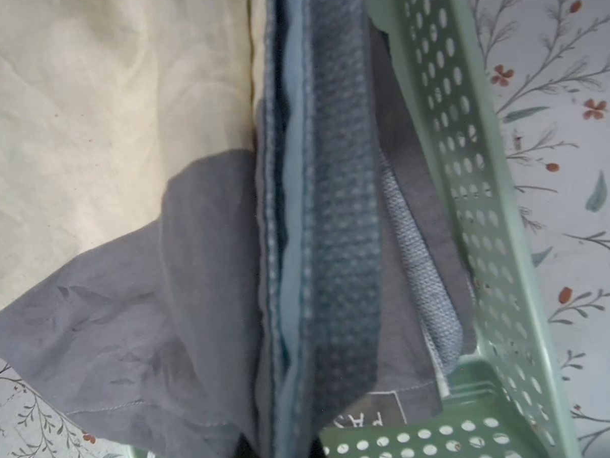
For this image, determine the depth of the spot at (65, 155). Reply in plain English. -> The spot at (65, 155) is at a depth of 139 mm.
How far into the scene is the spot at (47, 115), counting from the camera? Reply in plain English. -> The spot at (47, 115) lies at roughly 131 mm from the camera.
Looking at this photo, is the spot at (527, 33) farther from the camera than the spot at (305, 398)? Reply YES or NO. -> YES
